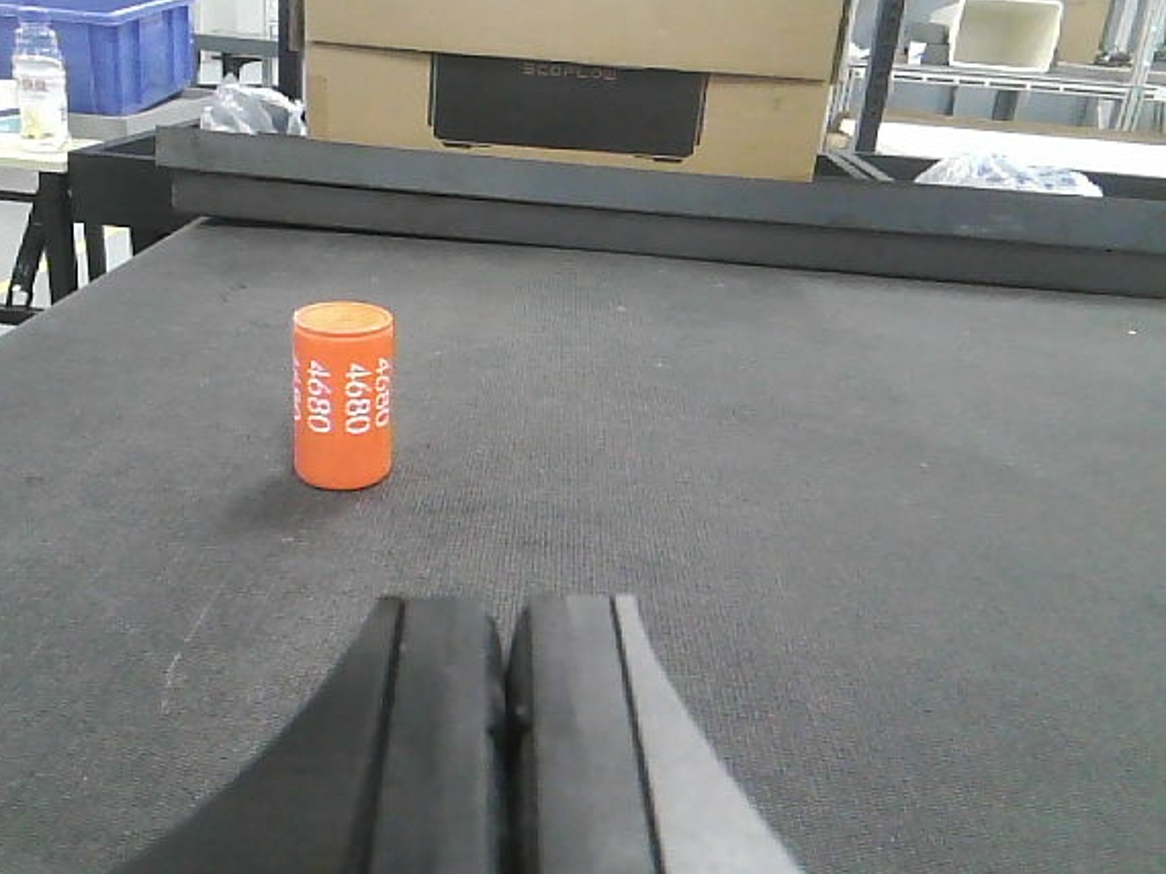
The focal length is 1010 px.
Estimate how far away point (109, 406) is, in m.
0.540
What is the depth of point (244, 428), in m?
0.519
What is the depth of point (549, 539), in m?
0.438
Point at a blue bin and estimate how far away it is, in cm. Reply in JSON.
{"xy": [127, 39], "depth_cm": 143.8}
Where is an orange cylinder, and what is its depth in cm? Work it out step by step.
Location: (340, 338)
Edges: (343, 301), (343, 488)
Size in pixels = 488 − 301 = 187 px
Actual size ≈ 8.5 cm
Depth = focal length × actual size ÷ size in pixels = 1010 × 8.5 ÷ 187 = 45.9 cm
